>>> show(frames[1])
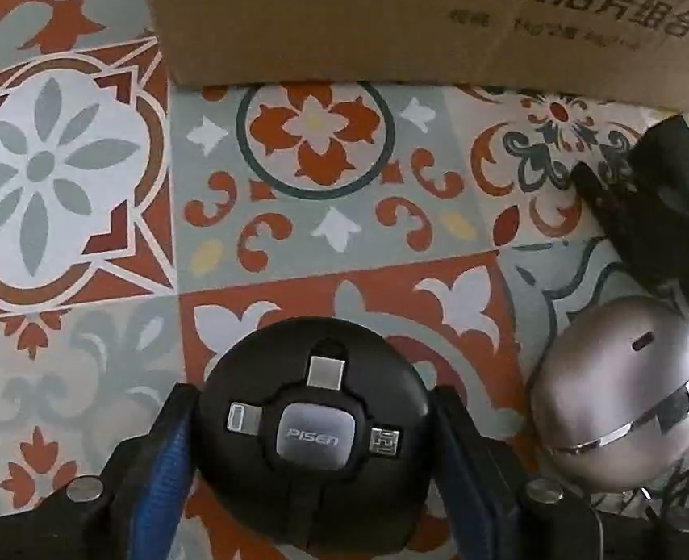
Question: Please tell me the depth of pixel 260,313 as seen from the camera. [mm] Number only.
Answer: 130

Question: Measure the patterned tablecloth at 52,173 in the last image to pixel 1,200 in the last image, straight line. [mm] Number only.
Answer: 20

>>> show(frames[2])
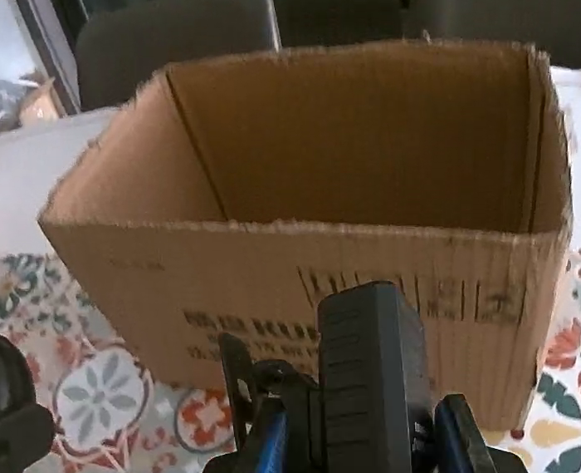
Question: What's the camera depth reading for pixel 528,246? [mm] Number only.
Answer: 143

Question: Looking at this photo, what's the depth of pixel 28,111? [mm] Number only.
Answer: 1625

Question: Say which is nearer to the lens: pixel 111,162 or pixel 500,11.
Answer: pixel 111,162

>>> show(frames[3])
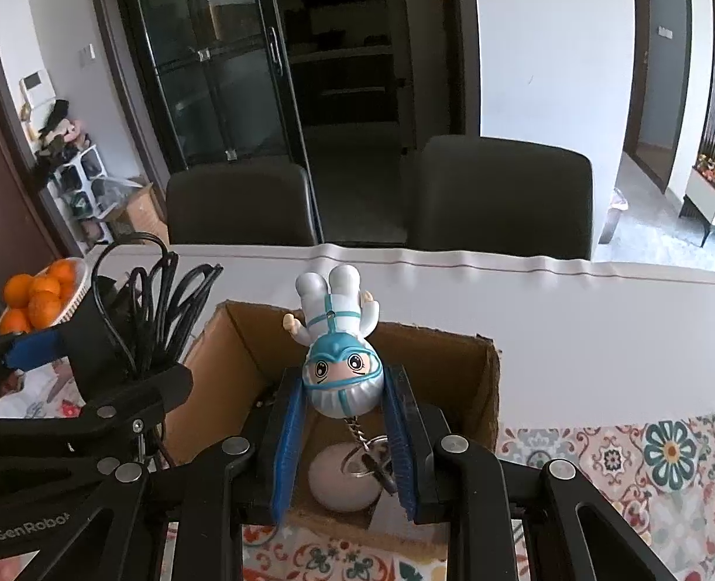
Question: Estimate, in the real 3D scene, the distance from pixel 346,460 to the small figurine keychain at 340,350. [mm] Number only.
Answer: 236

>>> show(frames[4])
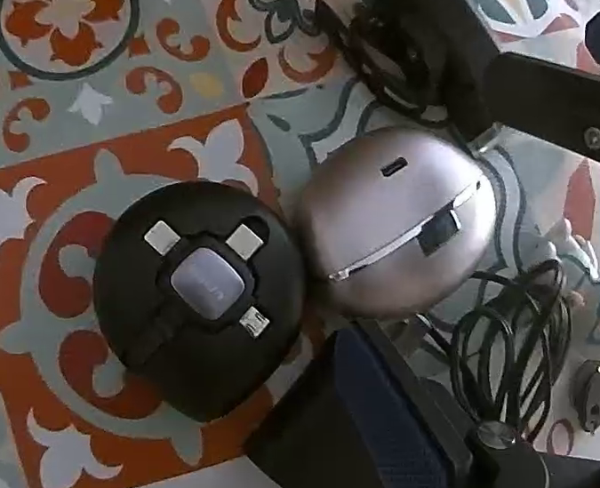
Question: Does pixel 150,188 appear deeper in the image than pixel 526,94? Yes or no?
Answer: Yes.

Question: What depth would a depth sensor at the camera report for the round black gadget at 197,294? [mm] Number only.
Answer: 123

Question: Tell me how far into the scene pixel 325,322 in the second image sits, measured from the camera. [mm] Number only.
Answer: 115

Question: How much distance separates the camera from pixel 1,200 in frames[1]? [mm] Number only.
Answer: 131

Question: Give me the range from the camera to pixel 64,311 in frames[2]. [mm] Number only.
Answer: 405

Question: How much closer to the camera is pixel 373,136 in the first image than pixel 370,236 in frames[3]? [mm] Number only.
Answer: 1660

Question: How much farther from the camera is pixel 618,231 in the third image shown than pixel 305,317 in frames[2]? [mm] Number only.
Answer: 1499

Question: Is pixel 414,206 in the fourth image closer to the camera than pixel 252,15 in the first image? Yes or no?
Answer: No.

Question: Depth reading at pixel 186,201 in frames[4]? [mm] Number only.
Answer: 130

